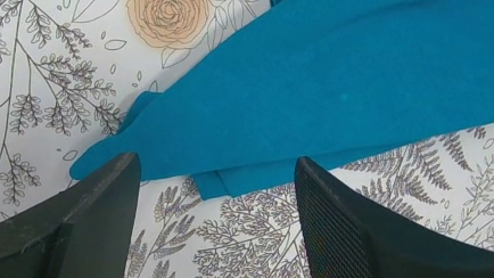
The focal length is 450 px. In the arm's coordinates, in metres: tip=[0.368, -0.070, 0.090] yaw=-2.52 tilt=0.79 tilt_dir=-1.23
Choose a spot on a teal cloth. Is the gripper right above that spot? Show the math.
Teal cloth: pixel (435, 18)
Spot straight below the gripper: (181, 134)
Offset right in the picture ≈ 0.131 m
Offset up in the picture ≈ 0.056 m
Picture right, in the arm's axes = (cos(yaw), sin(yaw)) = (cos(-2.52), sin(-2.52)) = (-0.813, -0.582)
Picture up, in the arm's axes = (-sin(yaw), cos(yaw)) = (0.582, -0.813)
Move = offset right × picture right + offset up × picture up = 0.131 × (-0.813, -0.582) + 0.056 × (0.582, -0.813) = (-0.074, -0.122) m
New position = tip + move = (0.368, -0.070) + (-0.074, -0.122) = (0.294, -0.192) m
Distance to move = √((-0.074)² + (-0.122)²) = 0.143 m
Lined up (within 0.02 m)? 0.143 ≥ 0.02, so no
